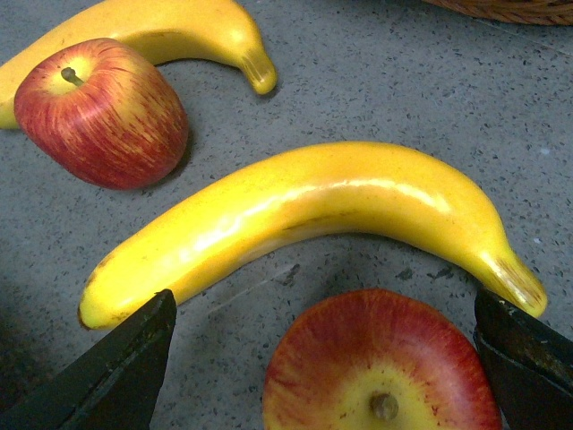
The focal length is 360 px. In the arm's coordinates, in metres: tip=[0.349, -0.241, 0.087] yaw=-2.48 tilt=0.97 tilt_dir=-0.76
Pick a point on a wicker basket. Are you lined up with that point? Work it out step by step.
Wicker basket: pixel (550, 13)
Going straight down, the gripper lands at: (318, 297)
Gap right in the picture ~ 0.120 m
Gap up in the picture ~ 0.154 m
Picture right, in the arm's axes = (cos(yaw), sin(yaw)) = (cos(-2.48), sin(-2.48)) = (-0.789, -0.614)
Picture up, in the arm's axes = (-sin(yaw), cos(yaw)) = (0.614, -0.789)
Move = gap right * picture right + gap up * picture up = 0.120 * (-0.789, -0.614) + 0.154 * (0.614, -0.789) = (0.000, -0.195) m
Target = tip + move = (0.349, -0.241) + (0.000, -0.195) = (0.349, -0.436) m
Length of the move = sqrt(0.000**2 + (-0.195)**2) = 0.195 m
Lined up (within 0.02 m)? 0.195 >= 0.02, so no
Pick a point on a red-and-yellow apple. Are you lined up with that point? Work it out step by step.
Red-and-yellow apple: pixel (98, 107)
Going straight down, the gripper lands at: (318, 297)
Gap right in the picture ~ -0.091 m
Gap up in the picture ~ 0.082 m
Picture right, in the arm's axes = (cos(yaw), sin(yaw)) = (cos(-2.48), sin(-2.48)) = (-0.789, -0.614)
Picture up, in the arm's axes = (-sin(yaw), cos(yaw)) = (0.614, -0.789)
Move = gap right * picture right + gap up * picture up = -0.091 * (-0.789, -0.614) + 0.082 * (0.614, -0.789) = (0.122, -0.009) m
Target = tip + move = (0.349, -0.241) + (0.122, -0.009) = (0.471, -0.250) m
Length of the move = sqrt(0.122**2 + (-0.009)**2) = 0.122 m
Lined up (within 0.02 m)? 0.122 >= 0.02, so no
